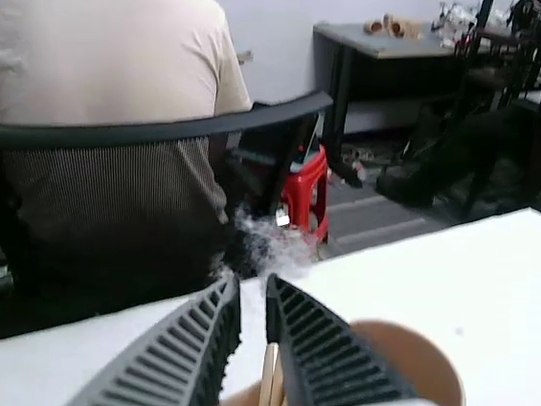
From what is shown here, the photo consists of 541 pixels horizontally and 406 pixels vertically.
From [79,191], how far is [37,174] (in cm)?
5.0

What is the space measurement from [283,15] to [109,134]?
145.3cm

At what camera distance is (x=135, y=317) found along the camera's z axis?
1.450ft

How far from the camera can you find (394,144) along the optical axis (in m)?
2.096

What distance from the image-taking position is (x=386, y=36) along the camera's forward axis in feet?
5.623

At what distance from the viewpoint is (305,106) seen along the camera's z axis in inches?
21.39

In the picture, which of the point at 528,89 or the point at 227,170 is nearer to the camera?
the point at 227,170

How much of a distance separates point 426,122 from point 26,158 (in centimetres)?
174.7

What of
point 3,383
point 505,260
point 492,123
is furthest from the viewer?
point 492,123

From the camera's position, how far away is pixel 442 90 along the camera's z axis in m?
2.065

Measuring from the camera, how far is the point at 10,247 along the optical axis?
56.3 centimetres

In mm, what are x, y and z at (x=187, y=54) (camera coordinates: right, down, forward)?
(-124, -221, 639)

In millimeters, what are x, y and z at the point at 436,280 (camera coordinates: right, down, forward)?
(193, 90, 519)

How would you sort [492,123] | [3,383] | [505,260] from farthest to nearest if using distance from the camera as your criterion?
[492,123] > [505,260] > [3,383]

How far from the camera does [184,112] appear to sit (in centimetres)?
62.7

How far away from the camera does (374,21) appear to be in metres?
1.828

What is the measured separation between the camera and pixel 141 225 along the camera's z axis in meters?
0.584

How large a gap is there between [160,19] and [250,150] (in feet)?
0.795

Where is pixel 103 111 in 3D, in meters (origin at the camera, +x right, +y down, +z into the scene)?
(-0.225, -0.124, 0.581)

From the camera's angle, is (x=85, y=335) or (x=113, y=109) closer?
(x=85, y=335)

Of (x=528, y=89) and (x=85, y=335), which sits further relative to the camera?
(x=528, y=89)

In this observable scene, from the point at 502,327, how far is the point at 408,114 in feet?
5.800

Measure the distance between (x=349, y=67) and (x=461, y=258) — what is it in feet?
4.595
